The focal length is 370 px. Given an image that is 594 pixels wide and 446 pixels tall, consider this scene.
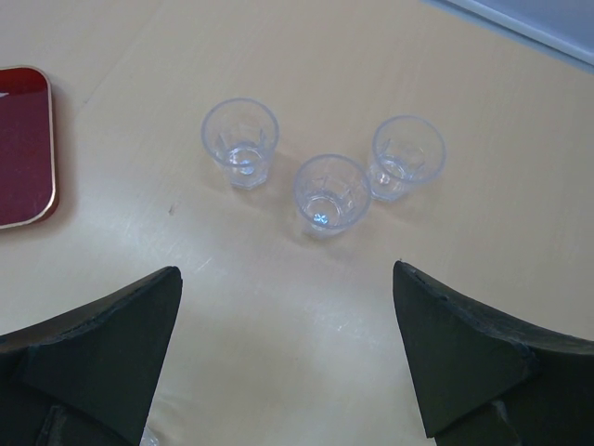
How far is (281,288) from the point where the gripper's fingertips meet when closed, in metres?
0.191

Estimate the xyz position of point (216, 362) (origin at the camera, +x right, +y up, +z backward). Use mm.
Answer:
(-71, -118, -314)

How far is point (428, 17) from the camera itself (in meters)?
0.439

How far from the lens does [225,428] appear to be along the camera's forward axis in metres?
0.300

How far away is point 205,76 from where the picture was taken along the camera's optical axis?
392 mm

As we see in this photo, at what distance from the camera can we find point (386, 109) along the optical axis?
0.397 metres

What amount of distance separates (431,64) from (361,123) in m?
0.118

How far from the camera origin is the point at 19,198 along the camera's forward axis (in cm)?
33.7

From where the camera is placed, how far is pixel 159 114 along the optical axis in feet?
1.232

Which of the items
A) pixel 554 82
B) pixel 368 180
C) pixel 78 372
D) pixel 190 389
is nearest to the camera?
pixel 78 372

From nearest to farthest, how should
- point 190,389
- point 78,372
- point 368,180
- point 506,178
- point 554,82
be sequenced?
point 78,372 → point 190,389 → point 368,180 → point 506,178 → point 554,82

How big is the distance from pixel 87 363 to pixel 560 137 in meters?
0.485

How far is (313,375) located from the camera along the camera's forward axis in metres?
0.317

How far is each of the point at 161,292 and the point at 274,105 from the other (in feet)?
0.989

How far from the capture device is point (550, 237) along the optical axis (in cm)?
36.9

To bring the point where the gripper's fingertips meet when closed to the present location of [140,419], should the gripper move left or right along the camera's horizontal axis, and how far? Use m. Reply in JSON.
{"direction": "left", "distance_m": 0.043}

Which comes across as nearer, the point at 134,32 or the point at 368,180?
the point at 368,180

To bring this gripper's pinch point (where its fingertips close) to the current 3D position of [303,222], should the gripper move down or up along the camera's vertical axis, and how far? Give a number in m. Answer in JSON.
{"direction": "up", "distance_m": 0.022}

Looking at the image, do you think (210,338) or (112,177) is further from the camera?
(112,177)

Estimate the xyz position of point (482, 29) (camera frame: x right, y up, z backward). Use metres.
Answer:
(0.222, 0.238, -0.440)

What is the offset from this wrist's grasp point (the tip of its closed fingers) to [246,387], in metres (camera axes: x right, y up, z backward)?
(-0.039, -0.118, -0.161)

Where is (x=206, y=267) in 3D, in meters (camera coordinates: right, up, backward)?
(-0.085, -0.038, -0.336)

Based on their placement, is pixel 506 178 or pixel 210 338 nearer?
pixel 210 338

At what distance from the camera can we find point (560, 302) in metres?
0.351

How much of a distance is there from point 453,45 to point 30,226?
489 millimetres

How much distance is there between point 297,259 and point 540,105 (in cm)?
33.2
